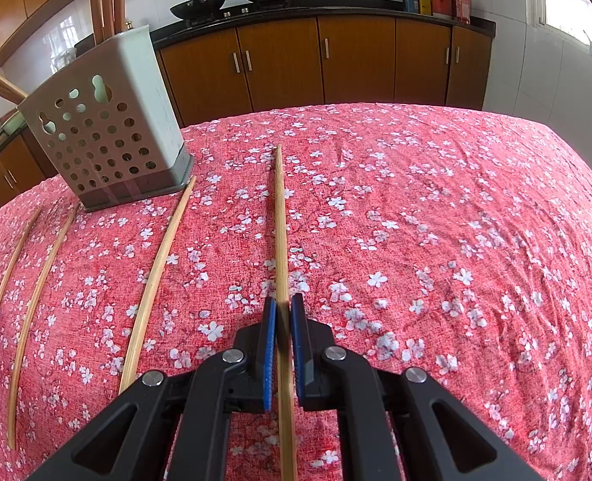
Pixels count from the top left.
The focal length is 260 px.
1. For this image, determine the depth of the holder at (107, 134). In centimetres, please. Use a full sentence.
Seen from the camera, the holder at (107, 134) lies at a depth of 15.3 cm.
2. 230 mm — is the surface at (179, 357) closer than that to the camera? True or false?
True
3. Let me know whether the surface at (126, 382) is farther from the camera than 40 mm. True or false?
True
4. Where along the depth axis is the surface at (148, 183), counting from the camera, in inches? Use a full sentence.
The distance between the lens and the surface at (148, 183) is 7.9 in.
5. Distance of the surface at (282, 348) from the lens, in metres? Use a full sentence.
The surface at (282, 348) sits 0.114 m from the camera.
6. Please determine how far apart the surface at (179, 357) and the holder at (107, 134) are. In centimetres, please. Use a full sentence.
The straight-line distance between the surface at (179, 357) and the holder at (107, 134) is 17.5 cm.
